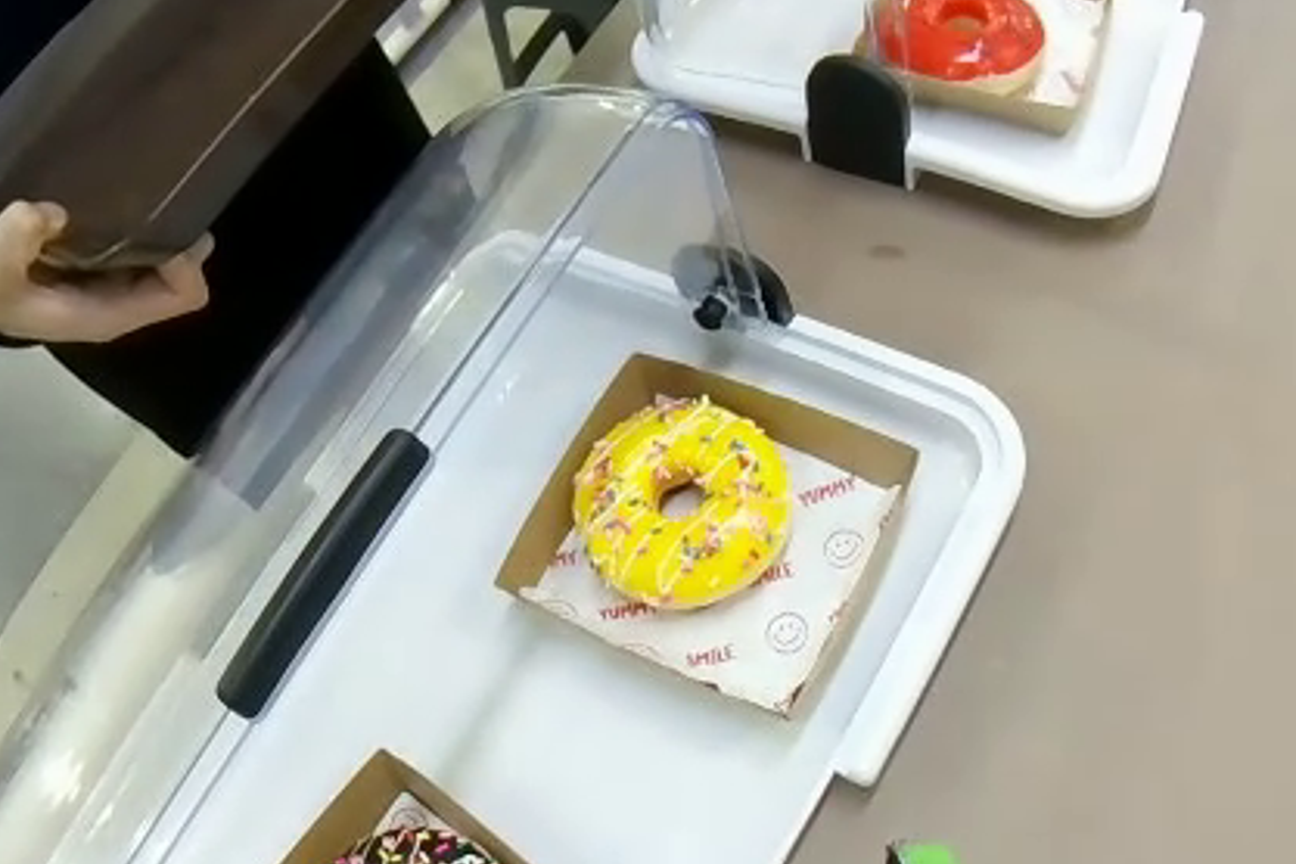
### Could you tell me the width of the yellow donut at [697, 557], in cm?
9.1 centimetres.

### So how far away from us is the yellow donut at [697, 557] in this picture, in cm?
45.5 centimetres.

